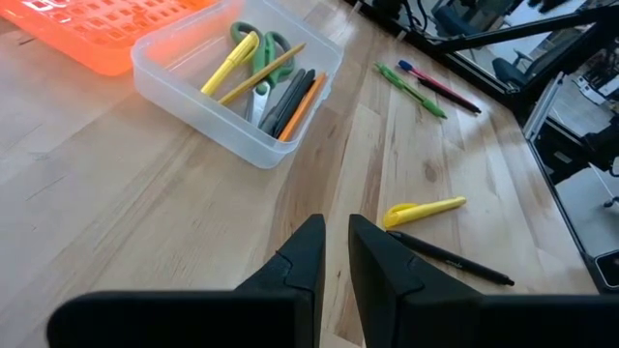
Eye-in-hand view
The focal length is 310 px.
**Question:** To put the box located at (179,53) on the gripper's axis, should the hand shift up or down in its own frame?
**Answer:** Up

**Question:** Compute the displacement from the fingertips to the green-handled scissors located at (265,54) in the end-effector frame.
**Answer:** Left by 60 millimetres, up by 64 millimetres, forward by 260 millimetres

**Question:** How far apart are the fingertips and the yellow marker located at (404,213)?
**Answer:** Approx. 190 millimetres

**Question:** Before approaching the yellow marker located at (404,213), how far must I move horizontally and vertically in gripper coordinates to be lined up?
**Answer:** Right by 74 millimetres, down by 73 millimetres

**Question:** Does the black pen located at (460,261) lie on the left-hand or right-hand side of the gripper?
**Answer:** Right

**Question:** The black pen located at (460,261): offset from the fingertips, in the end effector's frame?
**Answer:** Right by 126 millimetres, down by 115 millimetres, forward by 146 millimetres

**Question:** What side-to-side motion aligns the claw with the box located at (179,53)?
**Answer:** Left by 123 millimetres

